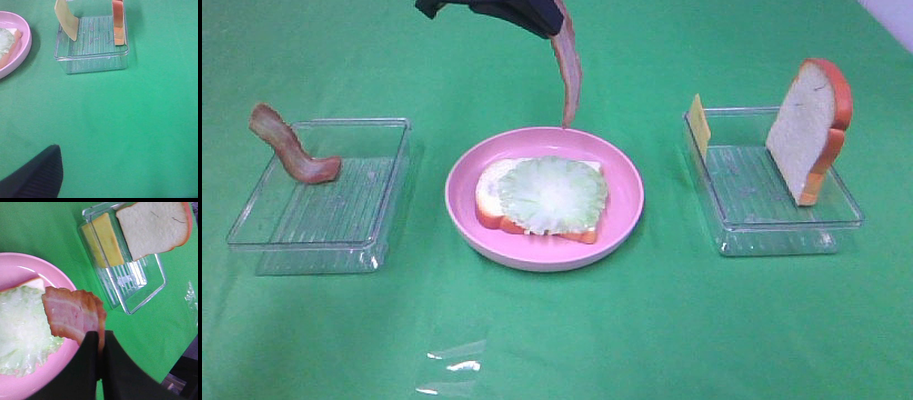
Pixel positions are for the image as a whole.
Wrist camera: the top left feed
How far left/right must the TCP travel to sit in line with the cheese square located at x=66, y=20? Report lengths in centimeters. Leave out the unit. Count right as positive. -12.3
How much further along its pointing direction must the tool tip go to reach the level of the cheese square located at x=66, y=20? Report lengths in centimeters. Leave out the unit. 40.1
